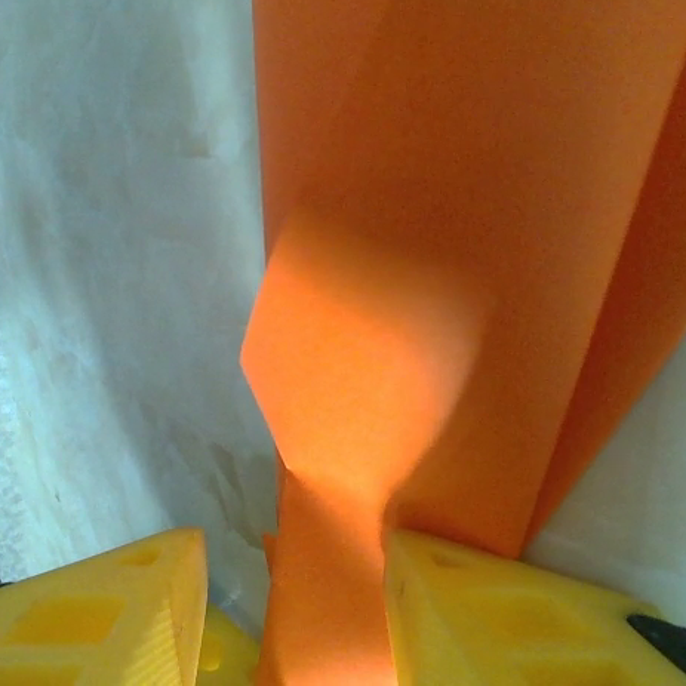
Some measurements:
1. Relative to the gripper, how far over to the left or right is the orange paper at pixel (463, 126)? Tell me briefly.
It's 1.9 centimeters right.
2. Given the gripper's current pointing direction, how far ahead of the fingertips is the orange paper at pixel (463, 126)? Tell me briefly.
0.7 centimeters or so.
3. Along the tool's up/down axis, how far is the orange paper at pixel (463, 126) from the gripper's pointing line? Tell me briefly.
Estimate: 6.5 centimeters up.
